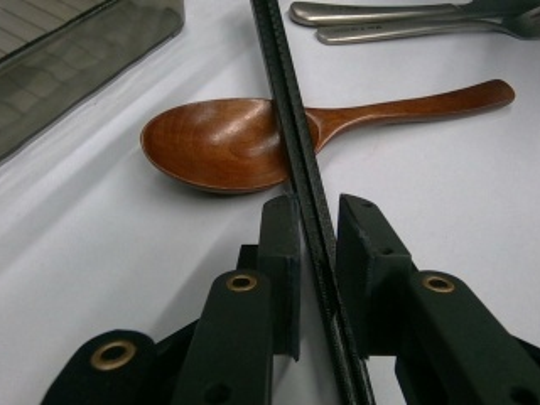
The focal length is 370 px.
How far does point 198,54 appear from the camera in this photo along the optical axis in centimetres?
17.5

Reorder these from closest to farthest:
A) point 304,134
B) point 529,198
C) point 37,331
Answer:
point 37,331
point 304,134
point 529,198

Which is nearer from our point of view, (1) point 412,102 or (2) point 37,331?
(2) point 37,331

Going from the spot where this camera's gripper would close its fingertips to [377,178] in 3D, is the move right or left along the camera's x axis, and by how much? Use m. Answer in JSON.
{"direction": "right", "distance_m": 0.030}

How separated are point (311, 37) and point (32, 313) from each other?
0.569 ft

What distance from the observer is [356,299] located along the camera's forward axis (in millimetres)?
77

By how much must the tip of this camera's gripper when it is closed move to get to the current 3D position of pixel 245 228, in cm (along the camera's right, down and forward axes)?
(-2.3, 0.2, 1.7)

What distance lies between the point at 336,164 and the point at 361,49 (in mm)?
83

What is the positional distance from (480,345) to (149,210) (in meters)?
0.108

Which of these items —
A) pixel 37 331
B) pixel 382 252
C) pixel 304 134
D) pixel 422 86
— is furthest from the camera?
pixel 422 86

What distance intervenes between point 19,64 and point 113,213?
0.054 meters

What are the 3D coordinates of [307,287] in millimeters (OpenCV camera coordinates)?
(11, 24, 105)

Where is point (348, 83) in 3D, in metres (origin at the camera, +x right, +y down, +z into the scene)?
(0.039, -0.059, 0.179)

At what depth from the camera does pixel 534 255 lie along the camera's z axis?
140 mm

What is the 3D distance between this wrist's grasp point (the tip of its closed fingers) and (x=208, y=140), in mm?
49

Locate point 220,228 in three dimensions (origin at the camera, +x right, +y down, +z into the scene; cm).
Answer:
(-1.7, 0.9, 12.9)

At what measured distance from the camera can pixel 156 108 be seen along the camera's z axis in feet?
0.506

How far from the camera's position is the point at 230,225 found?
13.0 centimetres

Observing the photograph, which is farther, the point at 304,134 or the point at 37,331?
the point at 304,134

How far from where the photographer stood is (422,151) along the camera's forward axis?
16.1 centimetres

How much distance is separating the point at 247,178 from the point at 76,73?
0.076 metres

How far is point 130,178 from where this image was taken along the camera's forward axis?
0.135 metres

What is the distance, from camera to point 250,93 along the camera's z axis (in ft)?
0.545

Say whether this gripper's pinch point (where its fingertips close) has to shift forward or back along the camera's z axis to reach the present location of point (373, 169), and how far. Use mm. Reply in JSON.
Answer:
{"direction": "forward", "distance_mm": 39}

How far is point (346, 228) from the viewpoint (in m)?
0.087

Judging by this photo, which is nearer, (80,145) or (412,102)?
(80,145)

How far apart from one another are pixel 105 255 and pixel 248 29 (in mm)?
136
